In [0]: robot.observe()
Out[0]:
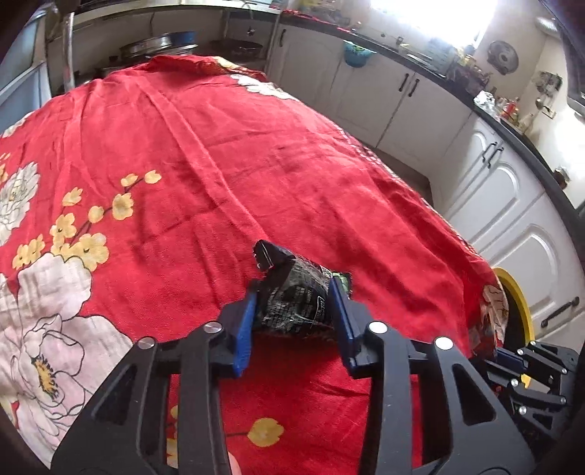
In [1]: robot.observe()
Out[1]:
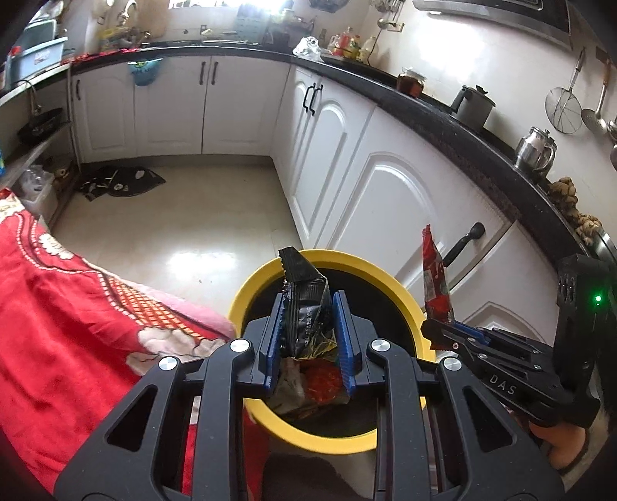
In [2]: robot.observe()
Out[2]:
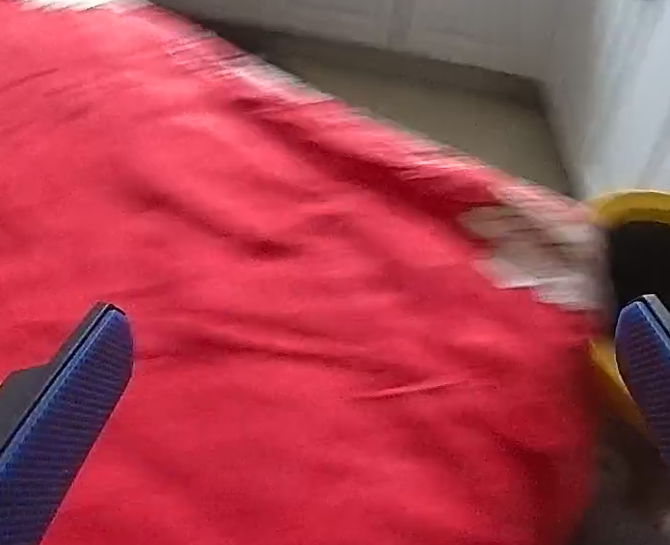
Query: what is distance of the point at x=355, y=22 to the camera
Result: About 149.9 centimeters.
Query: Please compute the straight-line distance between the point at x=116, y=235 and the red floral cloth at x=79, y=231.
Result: About 1.9 centimeters.
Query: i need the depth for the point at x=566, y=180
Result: About 136.7 centimeters.
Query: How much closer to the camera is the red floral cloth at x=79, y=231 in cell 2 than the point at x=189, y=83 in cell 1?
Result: 61.0 centimeters.
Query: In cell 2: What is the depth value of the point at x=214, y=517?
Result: About 19.2 centimeters.
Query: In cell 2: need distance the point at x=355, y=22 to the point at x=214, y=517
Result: About 151.5 centimeters.
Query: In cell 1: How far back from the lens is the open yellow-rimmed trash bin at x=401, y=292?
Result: About 33.1 centimeters.
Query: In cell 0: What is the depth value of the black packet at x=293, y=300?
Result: About 10.4 centimeters.
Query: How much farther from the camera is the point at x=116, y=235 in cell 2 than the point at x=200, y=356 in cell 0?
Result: 21.3 centimeters.
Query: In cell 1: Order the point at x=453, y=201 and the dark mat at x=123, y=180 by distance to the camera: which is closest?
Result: The point at x=453, y=201.
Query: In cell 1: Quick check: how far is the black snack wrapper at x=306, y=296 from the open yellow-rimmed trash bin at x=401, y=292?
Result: About 26.3 centimeters.
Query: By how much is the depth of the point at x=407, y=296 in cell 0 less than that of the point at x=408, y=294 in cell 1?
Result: 18.1 centimeters.
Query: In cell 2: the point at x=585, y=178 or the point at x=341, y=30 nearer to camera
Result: The point at x=585, y=178.
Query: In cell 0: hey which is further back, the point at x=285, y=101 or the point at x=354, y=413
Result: The point at x=285, y=101.
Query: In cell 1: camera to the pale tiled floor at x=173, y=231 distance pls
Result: About 93.4 centimeters.
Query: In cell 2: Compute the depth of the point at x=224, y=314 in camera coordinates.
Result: About 25.4 centimeters.
